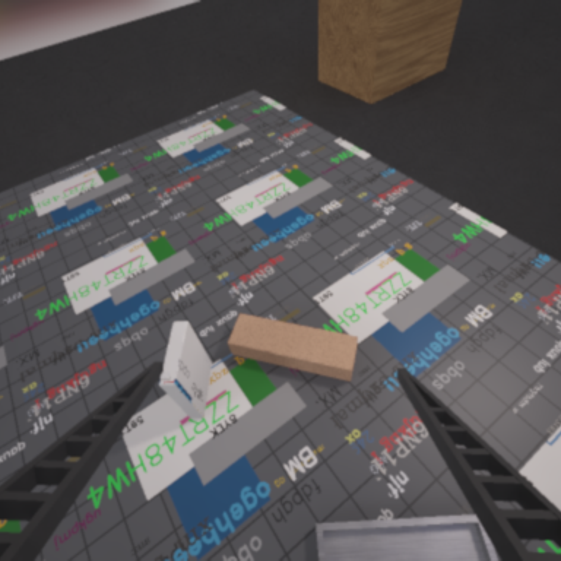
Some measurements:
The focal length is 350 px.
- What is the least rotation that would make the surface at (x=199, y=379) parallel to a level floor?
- Around 90 deg
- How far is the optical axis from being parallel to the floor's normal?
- Around 39 deg
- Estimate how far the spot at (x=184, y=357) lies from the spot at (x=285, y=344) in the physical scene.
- Around 3.3 inches
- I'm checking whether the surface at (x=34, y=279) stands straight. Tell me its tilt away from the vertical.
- Around 90 deg
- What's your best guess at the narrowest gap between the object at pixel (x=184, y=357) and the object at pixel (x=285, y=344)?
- Around 0.8 inches
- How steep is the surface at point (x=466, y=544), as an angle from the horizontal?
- Around 0 deg
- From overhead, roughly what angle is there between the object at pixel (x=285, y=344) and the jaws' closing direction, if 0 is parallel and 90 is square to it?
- Around 14 deg
